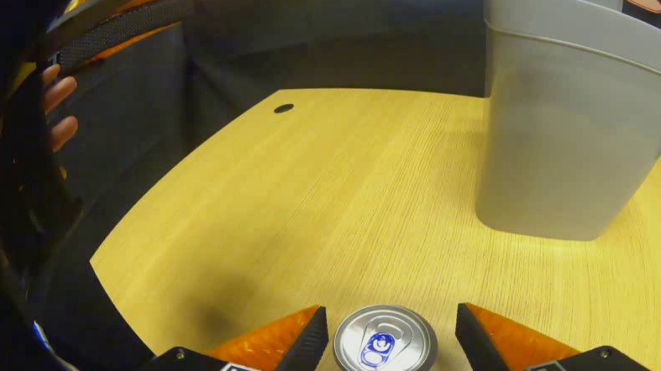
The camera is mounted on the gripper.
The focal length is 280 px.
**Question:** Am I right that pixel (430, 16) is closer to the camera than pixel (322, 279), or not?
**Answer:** No.

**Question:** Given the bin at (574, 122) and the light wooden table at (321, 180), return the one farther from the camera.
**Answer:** The light wooden table.

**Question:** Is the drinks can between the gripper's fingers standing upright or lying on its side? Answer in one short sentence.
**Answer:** The can is standing upright.

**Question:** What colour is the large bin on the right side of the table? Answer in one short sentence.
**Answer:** The bin is grey.

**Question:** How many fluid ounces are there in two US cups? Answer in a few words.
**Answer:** 16 fluid ounces

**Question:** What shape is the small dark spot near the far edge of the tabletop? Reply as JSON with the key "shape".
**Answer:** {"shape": "round"}

